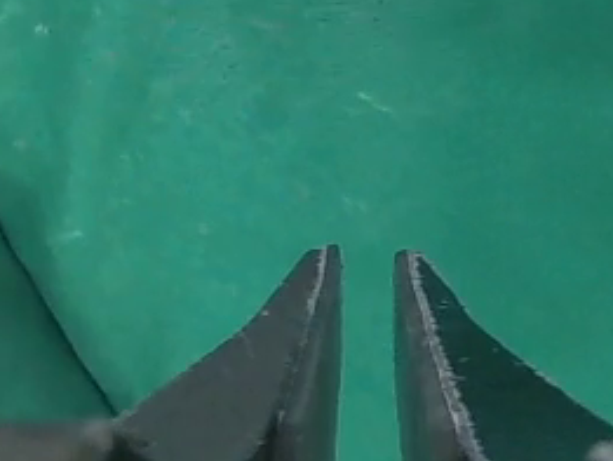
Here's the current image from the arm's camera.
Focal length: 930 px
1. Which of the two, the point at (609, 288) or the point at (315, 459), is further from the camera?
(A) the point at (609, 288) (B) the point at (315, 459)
(A)
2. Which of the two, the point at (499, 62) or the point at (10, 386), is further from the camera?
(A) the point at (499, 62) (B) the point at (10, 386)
(B)
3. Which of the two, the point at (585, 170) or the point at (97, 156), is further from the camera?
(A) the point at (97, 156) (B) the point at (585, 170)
(A)
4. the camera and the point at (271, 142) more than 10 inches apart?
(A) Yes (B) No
(B)
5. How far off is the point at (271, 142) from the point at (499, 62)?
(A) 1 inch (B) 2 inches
(B)
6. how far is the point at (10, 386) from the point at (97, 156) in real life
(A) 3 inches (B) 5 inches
(A)
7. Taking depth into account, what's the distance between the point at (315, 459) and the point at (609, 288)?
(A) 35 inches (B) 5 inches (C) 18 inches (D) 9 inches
(B)
